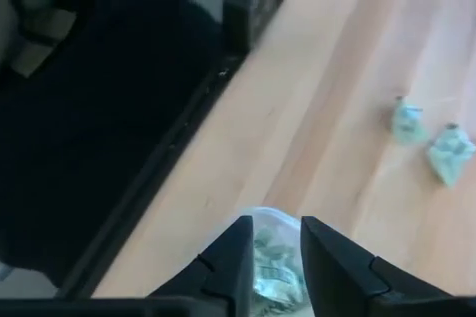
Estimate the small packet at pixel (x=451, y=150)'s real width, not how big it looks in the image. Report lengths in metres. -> 0.030
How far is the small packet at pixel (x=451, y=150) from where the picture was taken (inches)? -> 10.5
